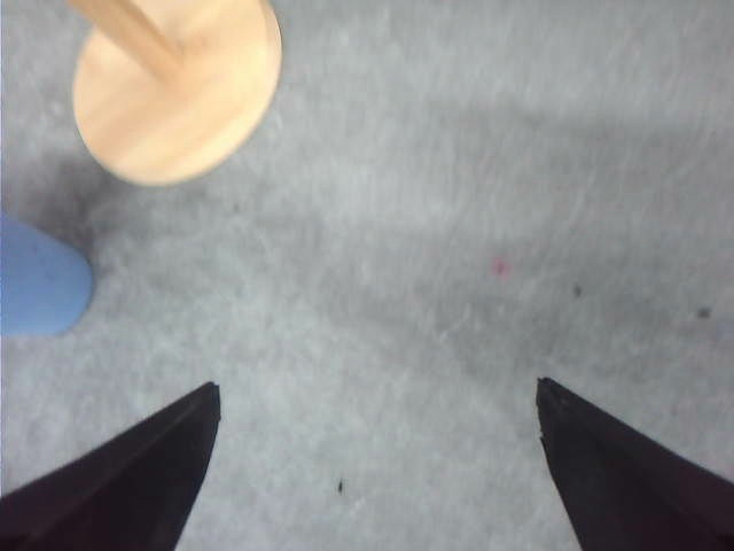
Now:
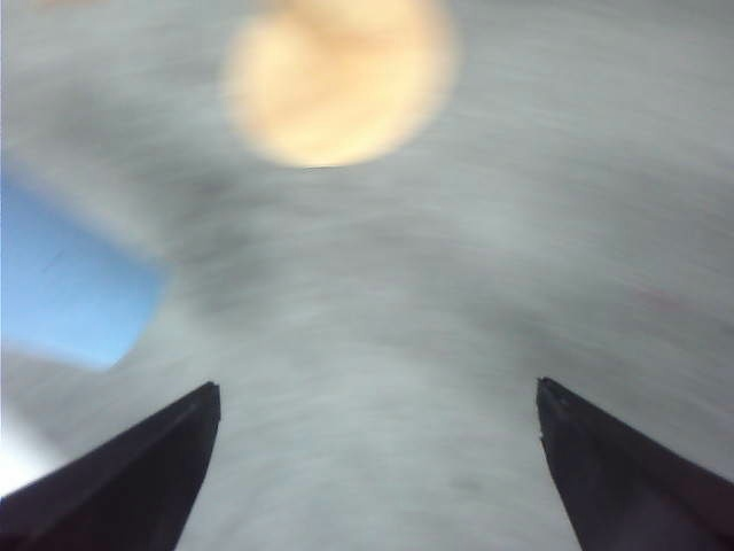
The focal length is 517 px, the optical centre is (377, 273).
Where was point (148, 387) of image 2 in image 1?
[8, 456]
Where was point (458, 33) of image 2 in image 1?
[269, 30]
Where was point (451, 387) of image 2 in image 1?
[315, 390]
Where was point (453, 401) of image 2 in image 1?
[319, 403]
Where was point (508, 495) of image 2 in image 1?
[383, 484]
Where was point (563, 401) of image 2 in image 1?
on the gripper
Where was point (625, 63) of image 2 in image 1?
[429, 40]
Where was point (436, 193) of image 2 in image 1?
[273, 196]
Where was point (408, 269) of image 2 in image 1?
[257, 279]
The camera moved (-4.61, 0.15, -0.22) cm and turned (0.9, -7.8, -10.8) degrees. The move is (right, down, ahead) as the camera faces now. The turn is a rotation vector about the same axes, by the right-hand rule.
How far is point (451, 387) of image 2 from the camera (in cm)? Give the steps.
In image 1: (315, 390)
Lens distortion: small
Corrected for the turn = (315, 390) rotated by (-0.9, 7.8, 10.8) degrees = (364, 390)
Parallax in x = 364 - 451 = -87 px
Pixels from centre = 364 - 377 = -13 px
Depth = (focal length * move right - pixels from centre * move ahead) / parallax = (517 * (-4.61) - (-13) * (-0.22)) / (-87) = (-2383.37 - 2.86) / (-87) = -2386.23 / (-87) = 27.4 cm
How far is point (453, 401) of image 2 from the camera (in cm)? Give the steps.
In image 1: (319, 403)
Lens distortion: small
Corrected for the turn = (319, 403) rotated by (-0.9, 7.8, 10.8) degrees = (365, 404)
Parallax in x = 365 - 453 = -88 px
Pixels from centre = 365 - 377 = -12 px
Depth = (focal length * move right - pixels from centre * move ahead) / parallax = (517 * (-4.61) - (-12) * (-0.22)) / (-88) = (-2383.37 - 2.64) / (-88) = -2386.01 / (-88) = 27.1 cm
